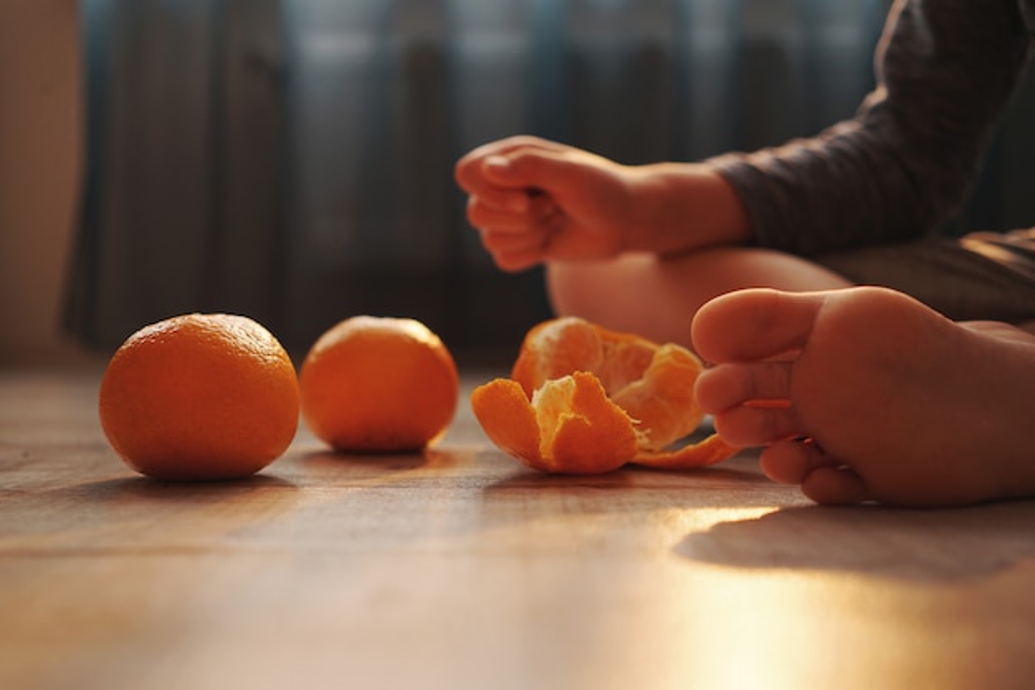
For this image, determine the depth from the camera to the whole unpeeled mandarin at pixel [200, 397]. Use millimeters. 505 mm
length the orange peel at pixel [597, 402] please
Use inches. 3.4 in
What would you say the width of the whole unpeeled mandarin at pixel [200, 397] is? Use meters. 0.059 m
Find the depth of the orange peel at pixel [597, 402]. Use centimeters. 50.6 cm
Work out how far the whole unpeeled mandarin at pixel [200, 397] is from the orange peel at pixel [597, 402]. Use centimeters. 11.7 cm
